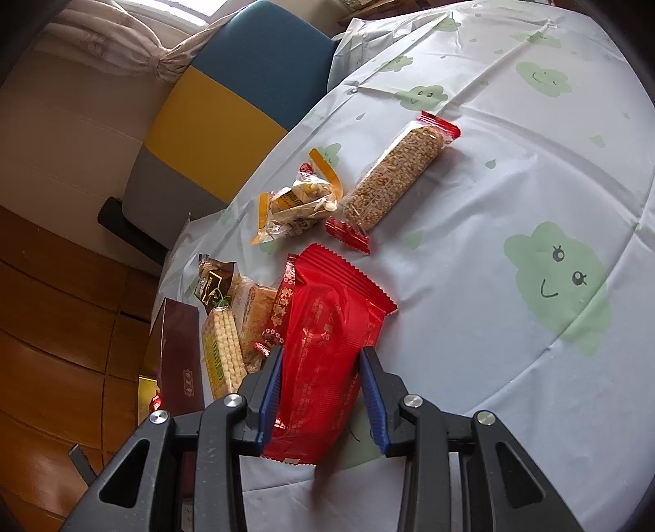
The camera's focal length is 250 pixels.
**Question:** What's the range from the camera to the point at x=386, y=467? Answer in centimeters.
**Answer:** 10.0 cm.

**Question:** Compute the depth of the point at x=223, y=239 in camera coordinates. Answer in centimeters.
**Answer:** 37.4 cm.

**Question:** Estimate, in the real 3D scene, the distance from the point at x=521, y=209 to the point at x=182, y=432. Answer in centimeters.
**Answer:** 17.6 cm.

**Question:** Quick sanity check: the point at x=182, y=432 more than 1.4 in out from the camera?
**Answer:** Yes.

